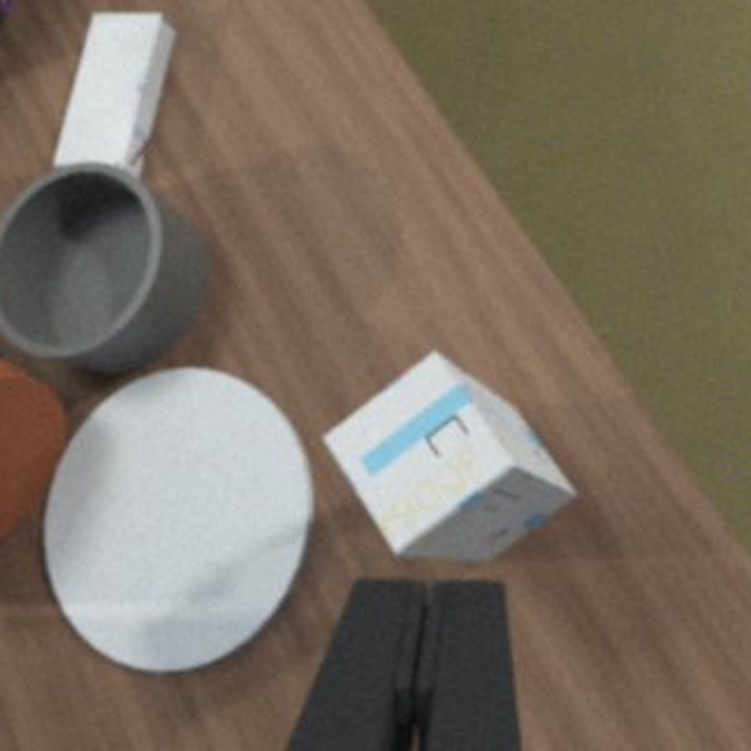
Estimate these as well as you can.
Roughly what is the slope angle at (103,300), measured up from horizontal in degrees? 0°
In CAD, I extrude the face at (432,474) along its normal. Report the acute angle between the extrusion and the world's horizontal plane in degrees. 90°
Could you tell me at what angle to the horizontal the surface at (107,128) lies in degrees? 0°
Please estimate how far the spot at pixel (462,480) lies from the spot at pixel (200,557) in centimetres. 13 centimeters
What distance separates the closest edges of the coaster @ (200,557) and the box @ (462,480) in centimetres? 4 centimeters
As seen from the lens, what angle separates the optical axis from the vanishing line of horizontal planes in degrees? 66°
